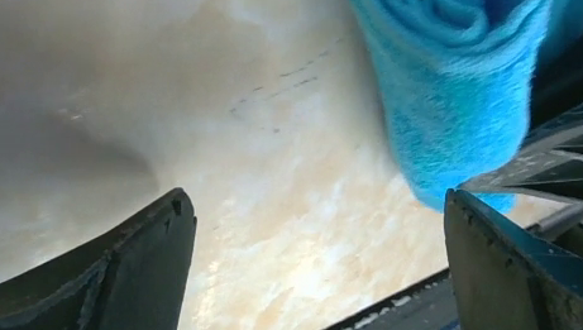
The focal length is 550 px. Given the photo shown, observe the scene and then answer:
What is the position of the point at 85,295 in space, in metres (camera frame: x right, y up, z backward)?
(-0.031, -0.019, -0.084)

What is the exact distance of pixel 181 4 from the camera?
0.434 ft

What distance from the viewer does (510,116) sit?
6.53 inches

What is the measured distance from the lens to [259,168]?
18.3cm

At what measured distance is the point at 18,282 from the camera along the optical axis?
8.9 cm

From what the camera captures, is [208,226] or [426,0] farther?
[208,226]

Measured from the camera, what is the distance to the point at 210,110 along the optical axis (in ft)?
0.511

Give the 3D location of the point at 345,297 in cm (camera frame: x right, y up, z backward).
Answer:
(2.7, -6.6, -27.6)

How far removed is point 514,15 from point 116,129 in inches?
4.26

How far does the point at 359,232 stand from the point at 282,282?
45 mm

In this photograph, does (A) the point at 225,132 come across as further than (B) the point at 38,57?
Yes

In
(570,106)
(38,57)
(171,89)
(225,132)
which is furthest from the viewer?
(570,106)

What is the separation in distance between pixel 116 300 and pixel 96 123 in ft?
0.177

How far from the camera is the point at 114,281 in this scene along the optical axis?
3.72 inches

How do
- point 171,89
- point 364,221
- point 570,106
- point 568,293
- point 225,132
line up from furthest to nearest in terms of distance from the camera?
1. point 364,221
2. point 570,106
3. point 225,132
4. point 171,89
5. point 568,293

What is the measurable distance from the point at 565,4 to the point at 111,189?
0.619 ft

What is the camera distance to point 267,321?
237 millimetres

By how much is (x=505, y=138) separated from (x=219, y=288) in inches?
4.44

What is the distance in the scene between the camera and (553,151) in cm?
19.9

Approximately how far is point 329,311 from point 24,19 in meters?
0.205

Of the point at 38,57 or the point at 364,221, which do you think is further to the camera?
the point at 364,221

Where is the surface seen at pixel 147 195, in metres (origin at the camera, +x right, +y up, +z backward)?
(-0.040, -0.008, -0.157)

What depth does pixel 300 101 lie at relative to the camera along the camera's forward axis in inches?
7.08
